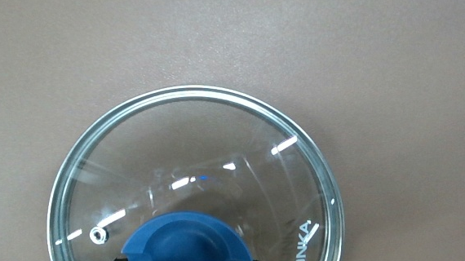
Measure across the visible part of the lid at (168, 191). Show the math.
Real span ≈ 16.5 cm
Edge pixels: (55, 182), (341, 206)
Apparent span = sqrt((341 - 55)^2 + (206 - 182)^2) = 287 px
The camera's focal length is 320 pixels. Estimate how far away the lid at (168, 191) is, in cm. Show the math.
Depth = focal length * real span / apparent span = 320 * 16.5 / 287 = 18.4 cm
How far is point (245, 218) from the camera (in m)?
0.184
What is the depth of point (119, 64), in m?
0.178
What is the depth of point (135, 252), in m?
0.146
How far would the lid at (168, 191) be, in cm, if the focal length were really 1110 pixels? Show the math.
Depth = focal length * real span / apparent span = 1110 * 16.5 / 287 = 63.8 cm
